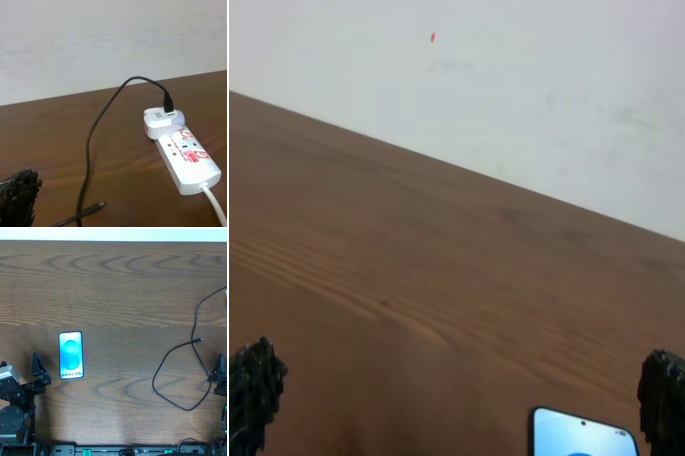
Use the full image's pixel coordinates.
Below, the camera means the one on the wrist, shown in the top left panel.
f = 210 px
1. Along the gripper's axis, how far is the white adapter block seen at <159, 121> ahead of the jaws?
9.4 inches
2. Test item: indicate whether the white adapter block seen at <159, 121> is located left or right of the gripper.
right
